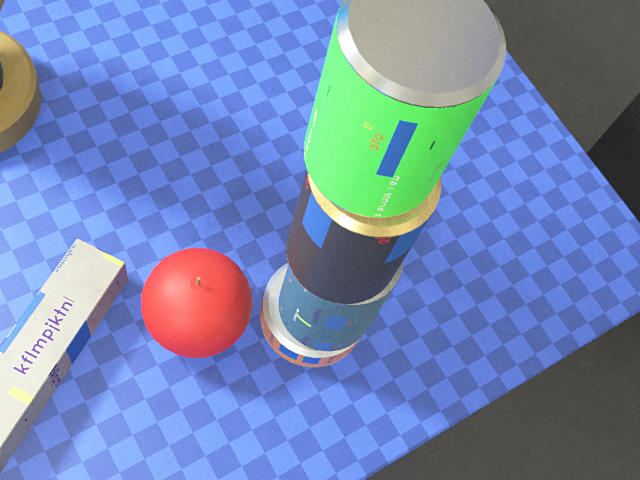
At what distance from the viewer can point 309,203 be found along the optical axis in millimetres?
442

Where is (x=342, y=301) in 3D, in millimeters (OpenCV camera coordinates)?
(14, 39, 512)

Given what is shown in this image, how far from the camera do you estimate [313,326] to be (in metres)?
0.576

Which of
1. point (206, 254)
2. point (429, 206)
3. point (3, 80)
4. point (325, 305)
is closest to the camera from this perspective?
point (429, 206)

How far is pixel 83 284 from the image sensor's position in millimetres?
611

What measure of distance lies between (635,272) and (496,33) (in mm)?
458

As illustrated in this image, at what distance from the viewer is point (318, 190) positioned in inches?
16.88

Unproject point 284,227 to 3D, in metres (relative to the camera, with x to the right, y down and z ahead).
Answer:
(-0.031, -0.011, 0.700)

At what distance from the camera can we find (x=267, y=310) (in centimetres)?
63.0

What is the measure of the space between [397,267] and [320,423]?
195 mm

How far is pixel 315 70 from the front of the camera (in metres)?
0.775

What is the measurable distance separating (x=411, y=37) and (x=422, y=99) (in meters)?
0.029

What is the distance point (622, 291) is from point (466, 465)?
61.9 cm

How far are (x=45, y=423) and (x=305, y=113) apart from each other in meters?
0.351

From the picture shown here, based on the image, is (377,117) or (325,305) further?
(325,305)

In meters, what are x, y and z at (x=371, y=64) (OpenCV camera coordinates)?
(0.021, -0.071, 0.329)

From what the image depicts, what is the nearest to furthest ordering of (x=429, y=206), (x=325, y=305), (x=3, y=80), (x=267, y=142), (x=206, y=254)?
(x=429, y=206), (x=325, y=305), (x=206, y=254), (x=3, y=80), (x=267, y=142)

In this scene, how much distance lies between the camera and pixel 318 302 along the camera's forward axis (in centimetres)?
53.7

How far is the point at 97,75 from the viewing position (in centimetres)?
73.5

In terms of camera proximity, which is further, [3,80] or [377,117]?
[3,80]

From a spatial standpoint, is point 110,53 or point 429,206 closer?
point 429,206

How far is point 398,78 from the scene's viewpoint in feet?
1.076

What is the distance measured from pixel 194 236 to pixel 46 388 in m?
0.173
